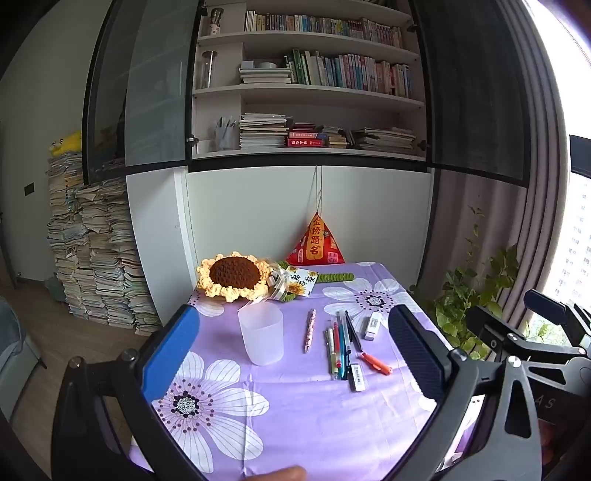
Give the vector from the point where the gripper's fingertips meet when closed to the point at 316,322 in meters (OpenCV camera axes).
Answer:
(0.043, 0.140, 0.343)

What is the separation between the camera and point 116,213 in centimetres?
78.7

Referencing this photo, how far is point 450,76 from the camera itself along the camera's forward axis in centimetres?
59.6

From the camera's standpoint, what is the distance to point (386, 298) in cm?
55.0

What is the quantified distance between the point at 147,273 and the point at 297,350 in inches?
30.52

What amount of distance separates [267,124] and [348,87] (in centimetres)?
42.8

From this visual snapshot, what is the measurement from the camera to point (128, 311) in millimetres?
967

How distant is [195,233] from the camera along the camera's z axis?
33.47 inches

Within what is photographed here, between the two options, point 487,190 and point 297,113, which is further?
point 297,113

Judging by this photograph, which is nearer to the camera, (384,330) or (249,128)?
(384,330)

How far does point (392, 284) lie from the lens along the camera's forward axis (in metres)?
0.605

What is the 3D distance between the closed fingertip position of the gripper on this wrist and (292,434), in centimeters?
25.5

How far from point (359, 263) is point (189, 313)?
68.4 centimetres

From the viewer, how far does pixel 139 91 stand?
566 mm

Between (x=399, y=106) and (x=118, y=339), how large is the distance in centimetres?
192.9

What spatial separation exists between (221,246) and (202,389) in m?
0.646

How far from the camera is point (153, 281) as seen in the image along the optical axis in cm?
83.5

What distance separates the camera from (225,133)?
764mm

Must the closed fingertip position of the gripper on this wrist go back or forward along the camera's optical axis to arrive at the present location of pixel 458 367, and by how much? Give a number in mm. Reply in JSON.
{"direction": "back", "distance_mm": 74}

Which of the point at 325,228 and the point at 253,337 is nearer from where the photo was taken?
the point at 253,337

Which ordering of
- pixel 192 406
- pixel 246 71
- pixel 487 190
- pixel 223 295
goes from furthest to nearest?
1. pixel 246 71
2. pixel 487 190
3. pixel 223 295
4. pixel 192 406

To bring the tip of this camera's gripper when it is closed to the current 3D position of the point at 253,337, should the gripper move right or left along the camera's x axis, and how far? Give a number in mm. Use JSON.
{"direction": "left", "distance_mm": 68}

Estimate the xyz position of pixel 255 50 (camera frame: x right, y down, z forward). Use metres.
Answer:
(-0.187, -0.871, 0.745)

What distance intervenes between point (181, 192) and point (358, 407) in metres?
0.848

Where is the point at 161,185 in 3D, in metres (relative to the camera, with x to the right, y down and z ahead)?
(-0.494, -0.206, 0.705)

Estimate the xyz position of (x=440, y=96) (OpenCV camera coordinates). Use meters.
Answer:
(0.641, -0.649, 0.702)

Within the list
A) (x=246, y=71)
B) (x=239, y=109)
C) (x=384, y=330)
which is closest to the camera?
(x=384, y=330)
